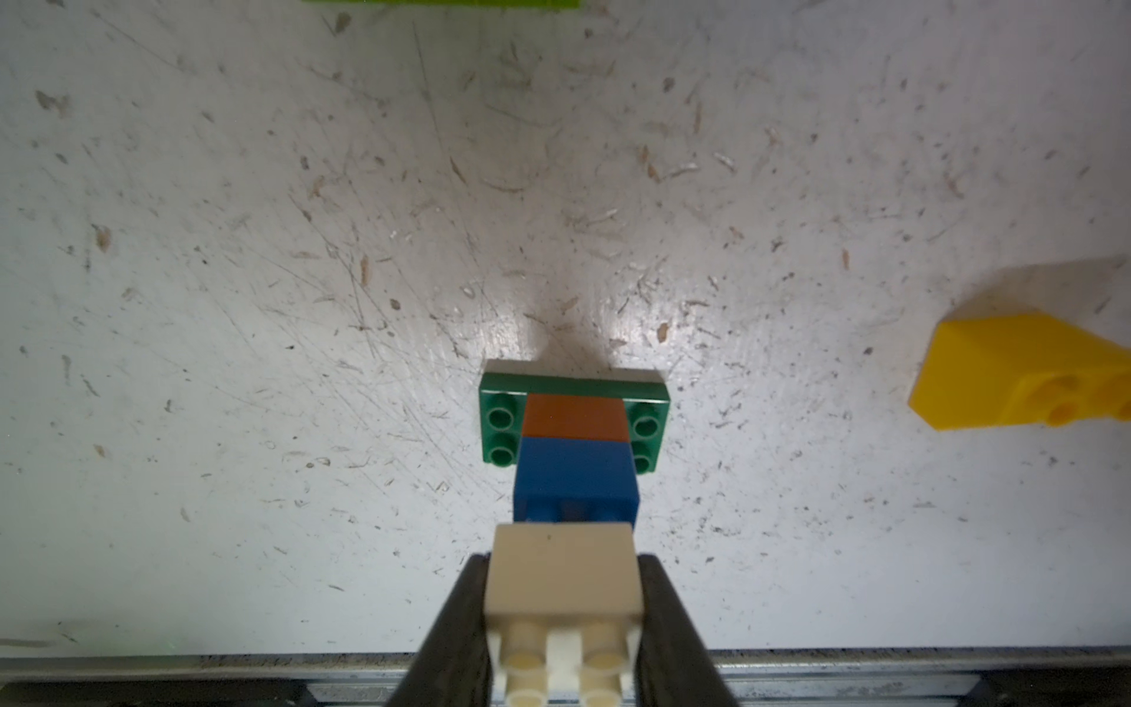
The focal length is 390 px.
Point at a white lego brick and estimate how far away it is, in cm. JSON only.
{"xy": [563, 602], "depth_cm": 7.3}
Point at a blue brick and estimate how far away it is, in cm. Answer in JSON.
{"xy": [575, 477], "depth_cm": 10.0}
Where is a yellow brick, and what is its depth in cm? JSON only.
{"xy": [1022, 369], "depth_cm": 10.1}
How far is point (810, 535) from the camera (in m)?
0.173
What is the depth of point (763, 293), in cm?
11.9
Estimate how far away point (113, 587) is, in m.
0.203
